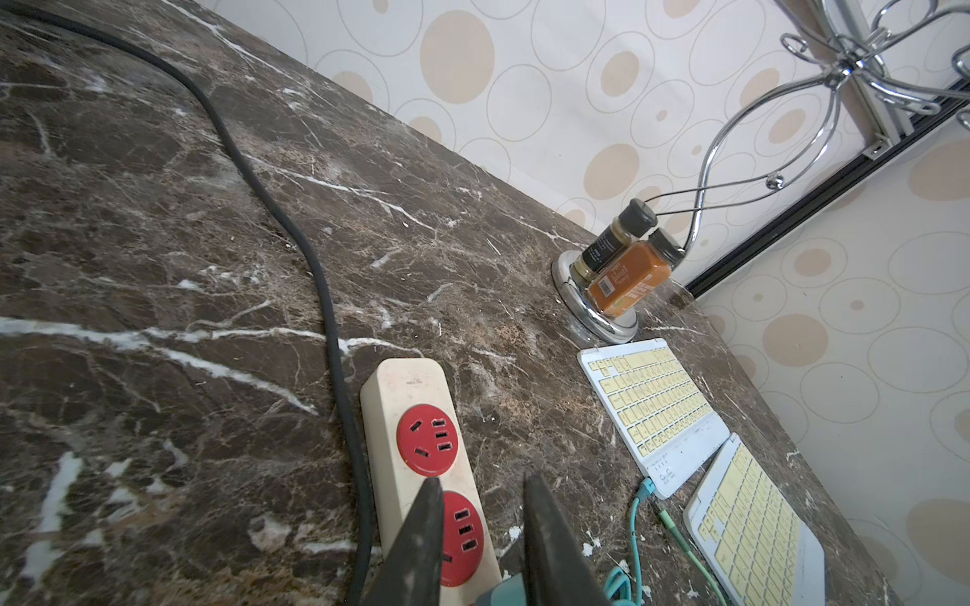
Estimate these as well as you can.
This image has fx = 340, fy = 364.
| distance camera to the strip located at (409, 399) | 0.196 m |
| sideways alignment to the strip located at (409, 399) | left: 0.041 m |
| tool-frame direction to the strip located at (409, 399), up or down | down |
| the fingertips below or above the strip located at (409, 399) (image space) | below |
